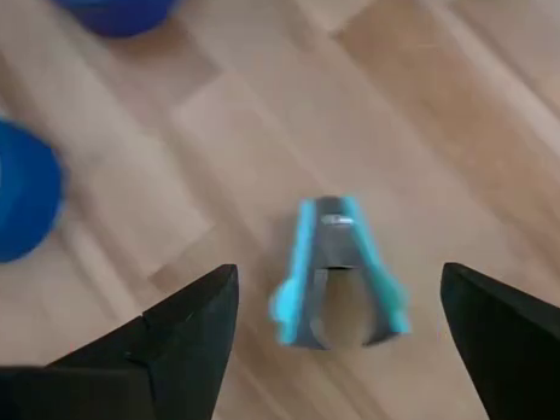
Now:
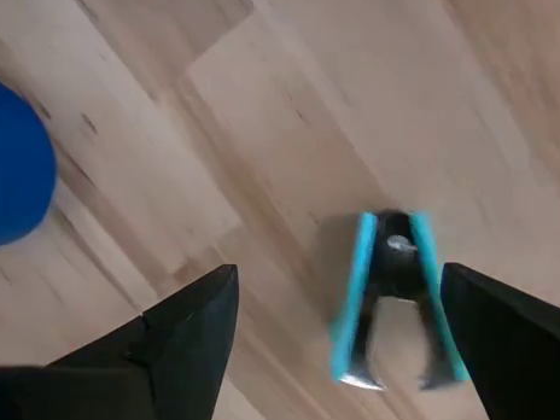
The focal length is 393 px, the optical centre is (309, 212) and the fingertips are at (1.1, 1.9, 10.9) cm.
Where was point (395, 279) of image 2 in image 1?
[334, 249]
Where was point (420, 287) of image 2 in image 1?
[358, 255]
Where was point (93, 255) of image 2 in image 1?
[82, 267]
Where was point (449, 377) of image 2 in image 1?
[387, 331]
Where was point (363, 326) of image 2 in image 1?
[309, 294]
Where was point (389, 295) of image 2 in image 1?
[330, 263]
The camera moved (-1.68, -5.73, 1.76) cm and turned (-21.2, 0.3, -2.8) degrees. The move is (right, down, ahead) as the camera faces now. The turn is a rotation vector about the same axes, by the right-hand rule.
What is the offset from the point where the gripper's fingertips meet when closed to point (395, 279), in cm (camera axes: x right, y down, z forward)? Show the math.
Same point in image 1: (334, 249)
Lens distortion: small
Corrected for the turn = (334, 249) rotated by (21.2, -0.3, 2.8) degrees = (335, 102)
Parallax in y = 102 - 279 = -177 px
Pixels from centre = 102 - 212 = -110 px
Depth = (focal length · move down - pixels from centre · move ahead) / parallax = (393 · (-5.73) - (-110) · 1.76) / (-177) = (-2251.89 - (-193.6)) / (-177) = -2058.29 / (-177) = 11.6 cm
Right of the camera = (x - centre x) · depth / focal length = (395 - 309) · 11.6 / 393 = 2.5 cm
Down from the camera = (y - centre y) · depth / focal length = (279 - 212) · 11.6 / 393 = 2.0 cm
Offset = (right, down, depth) - fingertips = (2.5, 2.0, 11.6) - (1.1, 1.9, 10.9) = (1.4, 0.1, 0.7) cm
If I closed now, would that point be between the fingertips? maybe
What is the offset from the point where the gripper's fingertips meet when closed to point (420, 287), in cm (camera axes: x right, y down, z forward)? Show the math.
Same point in image 1: (358, 255)
Lens distortion: small
Corrected for the turn = (358, 255) rotated by (21.2, -0.3, 2.8) degrees = (359, 110)
Parallax in y = 110 - 287 = -177 px
Pixels from centre = 110 - 212 = -102 px
Depth = (focal length · move down - pixels from centre · move ahead) / parallax = (393 · (-5.73) - (-102) · 1.76) / (-177) = (-2251.89 - (-179.52)) / (-177) = -2072.37 / (-177) = 11.7 cm
Right of the camera = (x - centre x) · depth / focal length = (420 - 309) · 11.7 / 393 = 3.3 cm
Down from the camera = (y - centre y) · depth / focal length = (287 - 212) · 11.7 / 393 = 2.2 cm
Offset = (right, down, depth) - fingertips = (3.3, 2.2, 11.7) - (1.1, 1.9, 10.9) = (2.2, 0.3, 0.8) cm
If I closed now, would that point be between the fingertips? maybe
